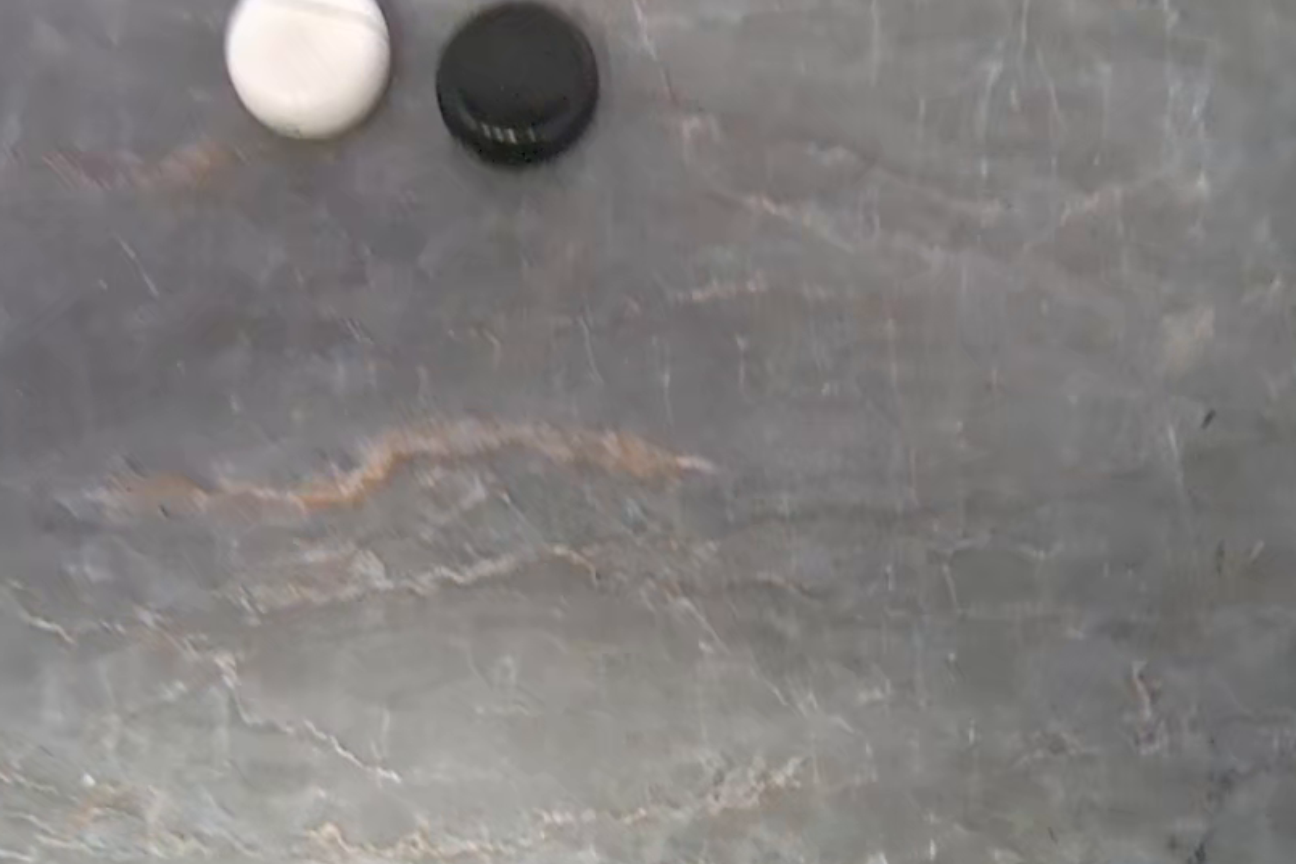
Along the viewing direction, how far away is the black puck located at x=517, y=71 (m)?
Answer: 0.324 meters
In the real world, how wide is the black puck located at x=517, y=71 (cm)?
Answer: 4.8 centimeters
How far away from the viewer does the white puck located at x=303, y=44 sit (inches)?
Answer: 12.9 inches
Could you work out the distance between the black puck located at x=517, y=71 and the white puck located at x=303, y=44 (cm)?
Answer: 6.6 centimeters
